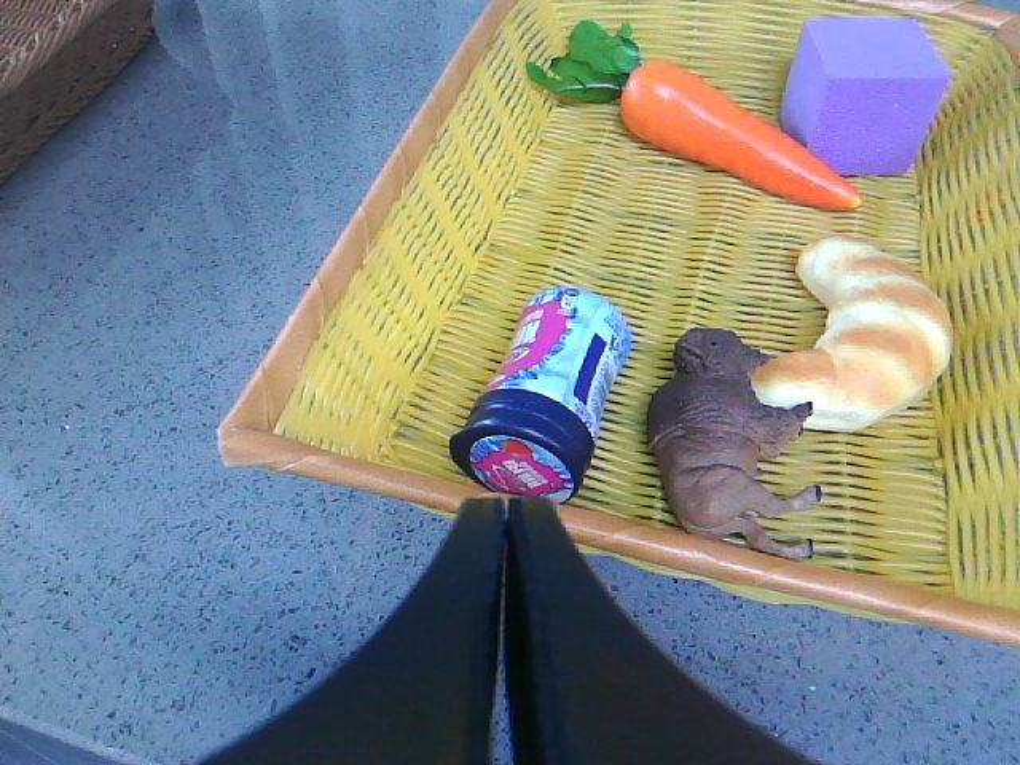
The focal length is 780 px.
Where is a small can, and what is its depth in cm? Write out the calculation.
Pixel: (545, 394)
Edge pixels: (501, 368), (600, 423)
Span in the image = sqrt((600 - 501)^2 + (423 - 368)^2) = 113 px
Physical span: about 4.2 cm
Depth = focal length * physical span / span in the image = 780 * 4.2 / 113 = 29.0 cm
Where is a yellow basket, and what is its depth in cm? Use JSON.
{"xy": [367, 238], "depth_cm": 30.8}
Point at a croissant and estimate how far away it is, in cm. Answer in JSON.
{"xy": [863, 338], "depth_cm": 31.4}
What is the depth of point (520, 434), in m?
0.268
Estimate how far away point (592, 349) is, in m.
0.298
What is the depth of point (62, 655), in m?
0.279
